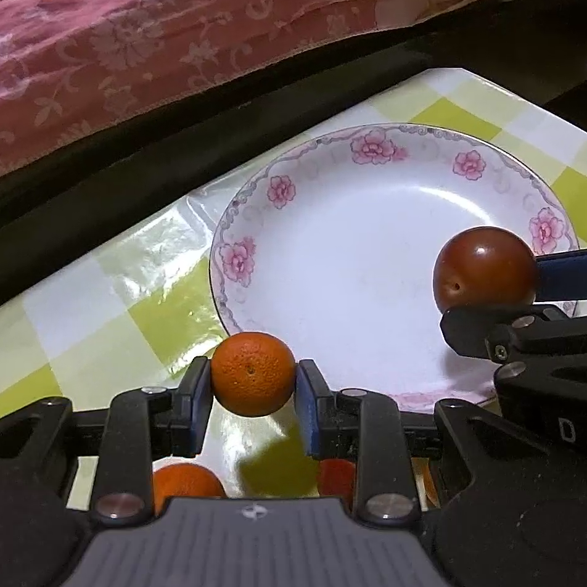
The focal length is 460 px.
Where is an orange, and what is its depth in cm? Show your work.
Position in the image: (252, 375)
Endpoints: (253, 332), (253, 417)
Apparent size = 417 - 332 = 85 px
Actual size ≈ 2.8 cm
Depth = focal length · actual size / apparent size = 460 · 2.8 / 85 = 15.2 cm
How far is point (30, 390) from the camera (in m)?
0.229
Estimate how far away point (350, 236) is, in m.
0.249
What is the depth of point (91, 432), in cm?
9.4
